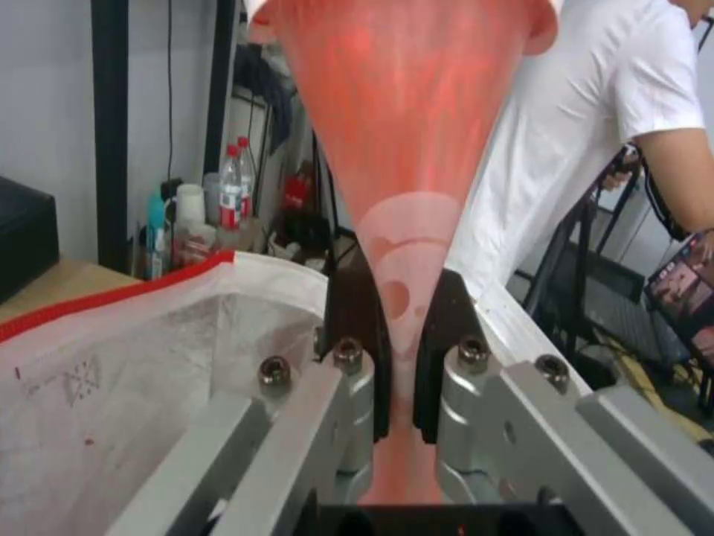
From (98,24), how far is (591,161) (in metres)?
1.00

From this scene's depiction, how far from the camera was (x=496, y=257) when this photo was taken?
0.92m

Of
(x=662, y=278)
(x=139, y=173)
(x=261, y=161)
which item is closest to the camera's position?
(x=139, y=173)

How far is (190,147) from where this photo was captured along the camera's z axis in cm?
110.8

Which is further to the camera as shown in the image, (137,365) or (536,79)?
(536,79)

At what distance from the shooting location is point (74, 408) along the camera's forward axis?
225 millimetres

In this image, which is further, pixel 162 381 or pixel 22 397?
pixel 162 381

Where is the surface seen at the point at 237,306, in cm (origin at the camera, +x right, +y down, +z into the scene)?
(-9.7, 2.2, 29.0)

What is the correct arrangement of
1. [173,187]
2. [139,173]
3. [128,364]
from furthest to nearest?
1. [173,187]
2. [139,173]
3. [128,364]

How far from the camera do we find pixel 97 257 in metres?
0.87

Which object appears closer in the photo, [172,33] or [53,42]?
[53,42]

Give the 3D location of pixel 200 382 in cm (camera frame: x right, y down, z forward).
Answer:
(-13.3, 7.1, 30.4)

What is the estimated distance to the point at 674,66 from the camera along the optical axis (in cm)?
65.9

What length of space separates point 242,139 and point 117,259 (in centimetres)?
46.8

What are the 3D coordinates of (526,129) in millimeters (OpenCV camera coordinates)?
(386, -244, 831)

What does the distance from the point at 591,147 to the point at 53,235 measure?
1.05 metres

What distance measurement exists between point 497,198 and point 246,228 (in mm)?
763

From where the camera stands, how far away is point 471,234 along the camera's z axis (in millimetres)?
940

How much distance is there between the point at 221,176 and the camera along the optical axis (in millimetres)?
1099

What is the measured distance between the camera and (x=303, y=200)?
2346 mm

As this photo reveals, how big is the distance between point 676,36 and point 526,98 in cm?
25.6

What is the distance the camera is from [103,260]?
2.615 ft

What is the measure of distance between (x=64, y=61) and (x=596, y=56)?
1.02m
